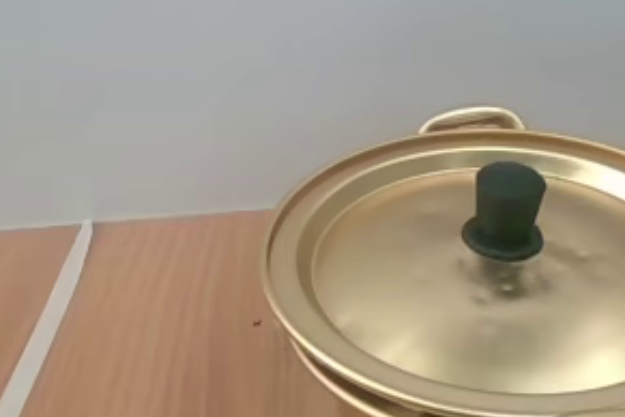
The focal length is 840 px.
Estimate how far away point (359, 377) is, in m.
0.245
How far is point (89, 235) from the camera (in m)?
0.487
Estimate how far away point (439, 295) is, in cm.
27.3
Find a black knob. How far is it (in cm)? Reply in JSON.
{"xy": [501, 235], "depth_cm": 27.9}
